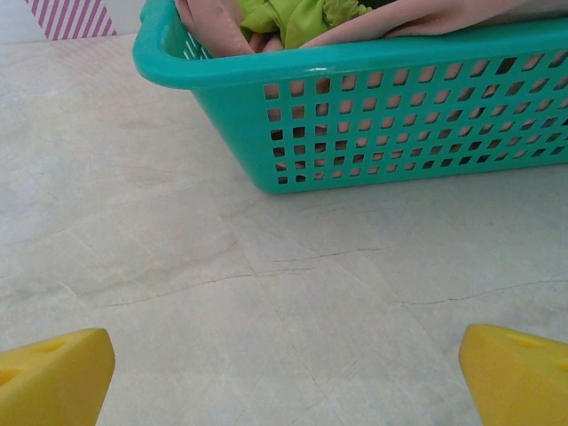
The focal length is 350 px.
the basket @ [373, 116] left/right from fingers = right 4.1 cm
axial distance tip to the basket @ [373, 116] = 9.4 cm
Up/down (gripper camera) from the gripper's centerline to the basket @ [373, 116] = up
